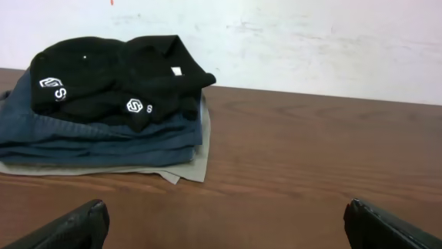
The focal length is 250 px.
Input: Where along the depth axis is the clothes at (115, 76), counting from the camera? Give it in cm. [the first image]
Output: Estimated at 31.9 cm.
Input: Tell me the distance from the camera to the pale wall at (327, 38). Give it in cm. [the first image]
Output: The depth is 55.8 cm.
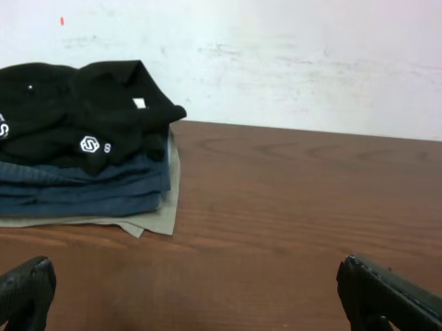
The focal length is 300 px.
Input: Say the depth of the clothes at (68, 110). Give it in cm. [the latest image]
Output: Its depth is about 30.5 cm.
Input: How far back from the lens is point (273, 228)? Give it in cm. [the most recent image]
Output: 37.1 cm.
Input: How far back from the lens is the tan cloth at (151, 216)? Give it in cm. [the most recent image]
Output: Somewhere near 33.5 cm.
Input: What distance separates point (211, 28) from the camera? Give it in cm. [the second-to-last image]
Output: 54.4 cm.
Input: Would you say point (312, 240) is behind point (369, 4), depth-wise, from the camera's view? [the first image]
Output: No
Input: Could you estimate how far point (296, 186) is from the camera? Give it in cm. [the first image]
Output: Depth: 34.9 cm.
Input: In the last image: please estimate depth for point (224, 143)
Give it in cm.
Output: The depth is 54.4 cm.
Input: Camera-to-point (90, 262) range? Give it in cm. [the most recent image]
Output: Roughly 28.5 cm from the viewpoint.
